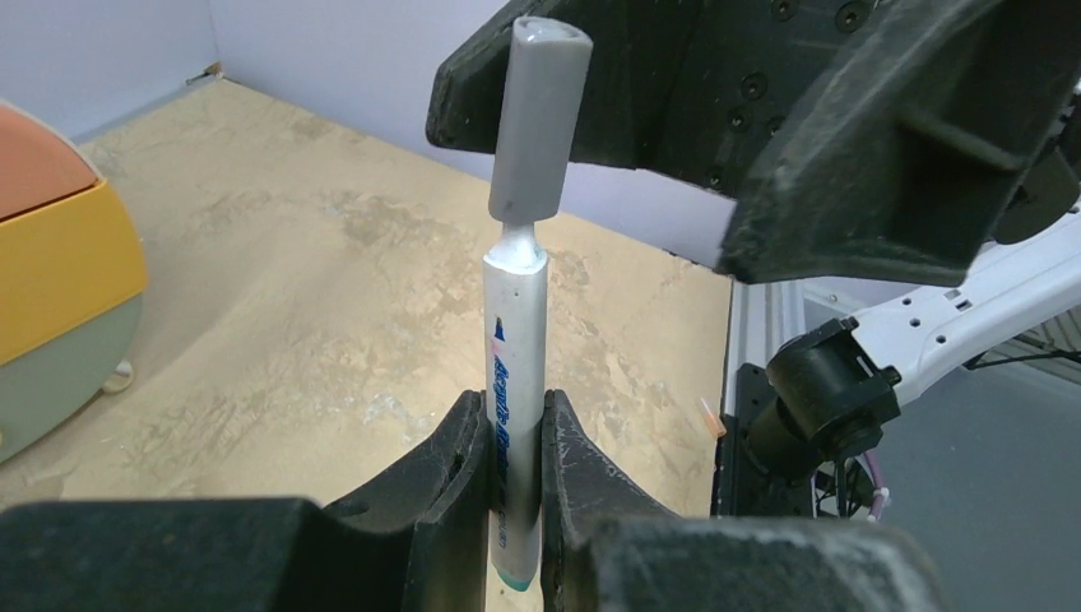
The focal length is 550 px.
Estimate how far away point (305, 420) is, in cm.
41.8
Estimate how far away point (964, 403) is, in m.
0.616
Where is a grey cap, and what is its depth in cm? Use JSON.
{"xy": [550, 43], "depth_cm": 8.0}
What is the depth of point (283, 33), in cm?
68.5
